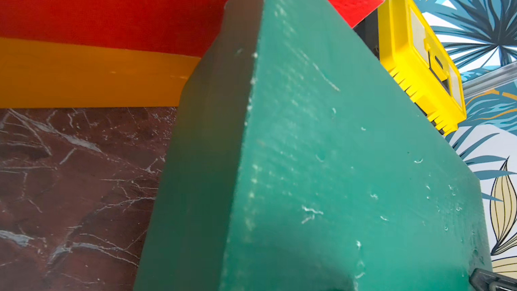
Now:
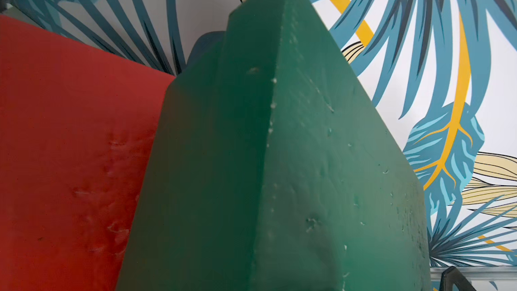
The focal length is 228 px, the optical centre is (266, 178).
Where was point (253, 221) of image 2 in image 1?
moved
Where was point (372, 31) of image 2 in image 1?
out of view
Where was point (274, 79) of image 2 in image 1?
moved
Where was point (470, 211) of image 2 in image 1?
out of view
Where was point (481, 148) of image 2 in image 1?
out of view
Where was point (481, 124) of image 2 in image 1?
out of view
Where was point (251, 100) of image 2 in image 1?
moved
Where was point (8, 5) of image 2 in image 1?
out of view
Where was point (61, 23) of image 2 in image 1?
out of view
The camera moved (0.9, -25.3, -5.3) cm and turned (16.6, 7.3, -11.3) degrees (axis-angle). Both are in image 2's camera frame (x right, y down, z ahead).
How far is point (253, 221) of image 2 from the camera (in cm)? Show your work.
Match in image 1: it moved, so can't triangulate
Estimated depth ≈ 7.2 cm
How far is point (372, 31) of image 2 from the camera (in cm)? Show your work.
Match in image 1: out of view, so can't triangulate
Estimated depth ≈ 28.8 cm
